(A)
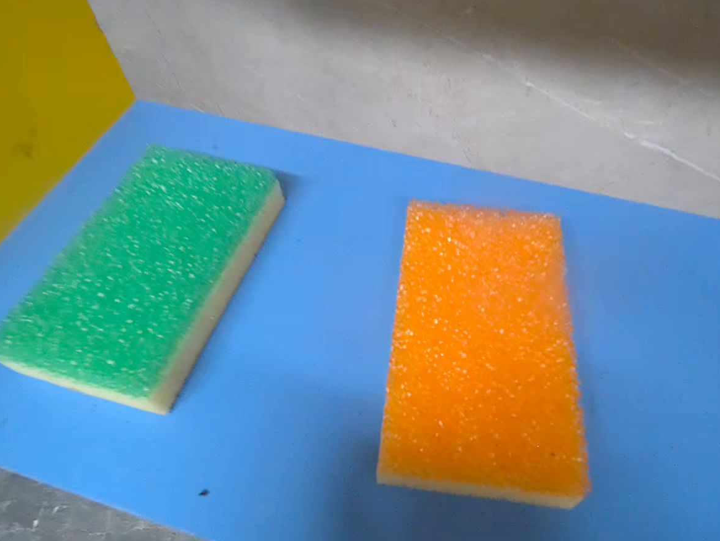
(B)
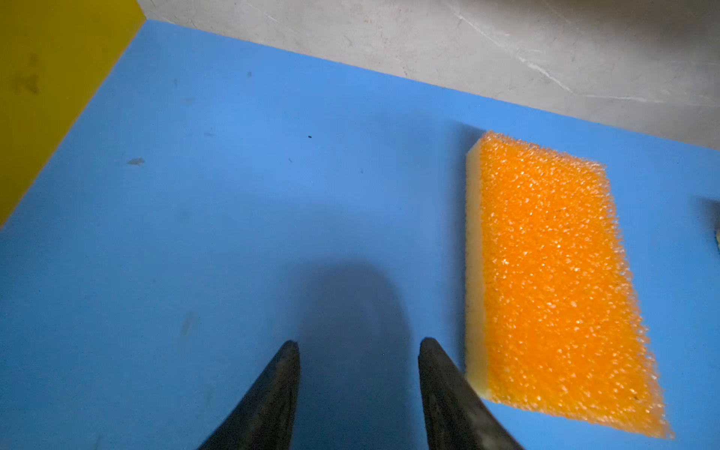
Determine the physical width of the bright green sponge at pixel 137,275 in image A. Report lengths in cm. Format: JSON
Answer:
{"value_cm": 7.2}
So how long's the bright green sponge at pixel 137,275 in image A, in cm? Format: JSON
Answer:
{"value_cm": 11.5}
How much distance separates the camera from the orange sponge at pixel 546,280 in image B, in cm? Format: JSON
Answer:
{"value_cm": 10.7}
